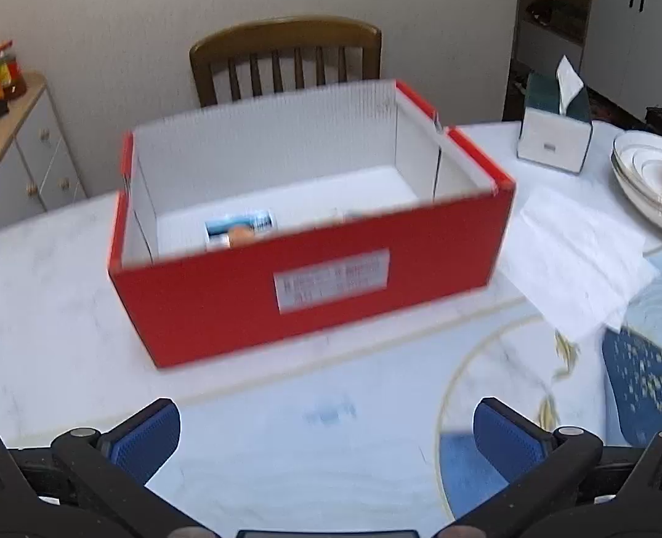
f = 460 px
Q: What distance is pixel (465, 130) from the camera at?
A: 59.3 cm
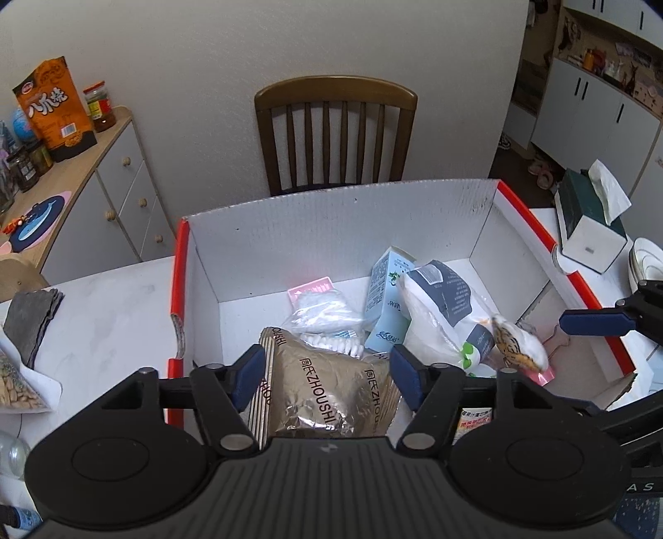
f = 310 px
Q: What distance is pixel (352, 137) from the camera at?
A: 89.6 cm
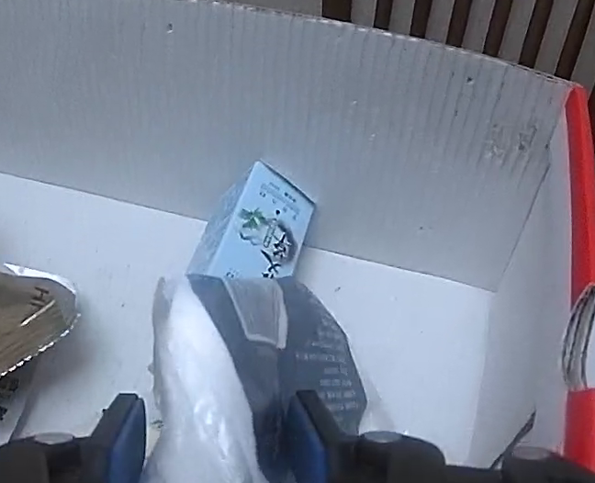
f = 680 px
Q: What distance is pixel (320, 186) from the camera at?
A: 26.7 cm
